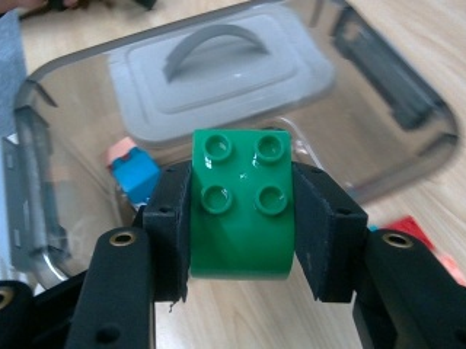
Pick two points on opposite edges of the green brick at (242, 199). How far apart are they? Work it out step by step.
True size ~ 5.2 cm
Opposite edges: (242, 130), (242, 278)
Apparent size = 278 - 130 = 148 px
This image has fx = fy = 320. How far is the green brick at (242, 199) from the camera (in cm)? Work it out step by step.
Depth = focal length * true size / apparent size = 320 * 5.2 / 148 = 11.2 cm
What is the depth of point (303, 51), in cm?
37.3
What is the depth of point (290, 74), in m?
0.355
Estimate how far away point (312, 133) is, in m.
0.328
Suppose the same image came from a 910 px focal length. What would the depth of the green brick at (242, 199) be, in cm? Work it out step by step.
Depth = focal length * true size / apparent size = 910 * 5.2 / 148 = 32.0 cm
